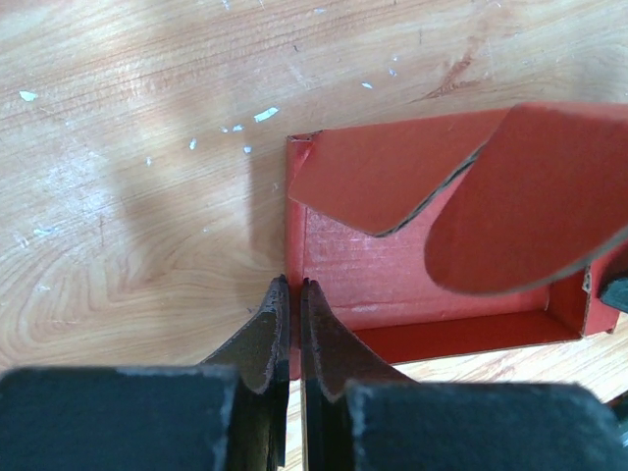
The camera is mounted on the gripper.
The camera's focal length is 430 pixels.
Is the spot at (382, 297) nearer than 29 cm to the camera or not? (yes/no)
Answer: yes
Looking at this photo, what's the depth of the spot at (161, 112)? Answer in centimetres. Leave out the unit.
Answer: 13.1
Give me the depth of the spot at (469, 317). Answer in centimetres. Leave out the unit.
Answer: 17.6
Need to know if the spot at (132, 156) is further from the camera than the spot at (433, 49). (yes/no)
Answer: no
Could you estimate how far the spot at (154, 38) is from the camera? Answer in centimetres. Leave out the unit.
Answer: 12.6
